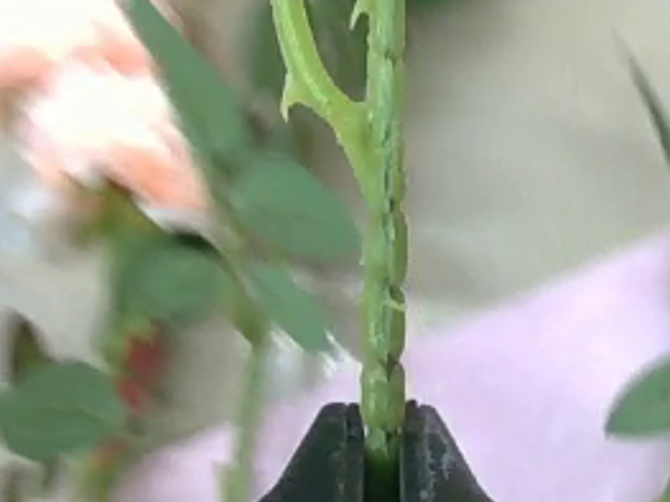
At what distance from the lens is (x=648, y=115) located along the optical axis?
0.967ft

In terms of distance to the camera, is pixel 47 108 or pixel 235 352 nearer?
pixel 47 108

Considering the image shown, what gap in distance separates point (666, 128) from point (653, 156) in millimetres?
16

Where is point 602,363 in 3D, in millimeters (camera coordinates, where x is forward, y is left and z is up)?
(284, -77, -32)

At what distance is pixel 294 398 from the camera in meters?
0.311

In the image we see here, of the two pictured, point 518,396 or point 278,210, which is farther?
point 518,396

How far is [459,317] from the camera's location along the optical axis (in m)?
0.300

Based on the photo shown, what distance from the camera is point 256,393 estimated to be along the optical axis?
0.316m

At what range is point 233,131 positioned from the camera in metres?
0.257

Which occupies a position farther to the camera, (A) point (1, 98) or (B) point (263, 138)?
(A) point (1, 98)

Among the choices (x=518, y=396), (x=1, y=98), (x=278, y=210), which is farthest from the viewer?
(x=1, y=98)

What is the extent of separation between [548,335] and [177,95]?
0.410 feet

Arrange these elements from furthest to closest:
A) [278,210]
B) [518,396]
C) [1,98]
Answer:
[1,98]
[518,396]
[278,210]

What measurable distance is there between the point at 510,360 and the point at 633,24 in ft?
0.355

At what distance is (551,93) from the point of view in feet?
1.002

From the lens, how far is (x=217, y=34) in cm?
34.6

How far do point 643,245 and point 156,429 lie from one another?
0.162m

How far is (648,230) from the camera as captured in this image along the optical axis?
0.288m

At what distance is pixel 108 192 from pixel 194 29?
7.5cm

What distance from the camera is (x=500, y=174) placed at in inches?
12.02

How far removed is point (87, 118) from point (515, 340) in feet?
0.453

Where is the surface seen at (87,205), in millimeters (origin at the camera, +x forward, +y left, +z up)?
(307, 74, 13)

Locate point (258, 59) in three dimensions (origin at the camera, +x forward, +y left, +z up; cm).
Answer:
(31.5, 2.3, 5.9)
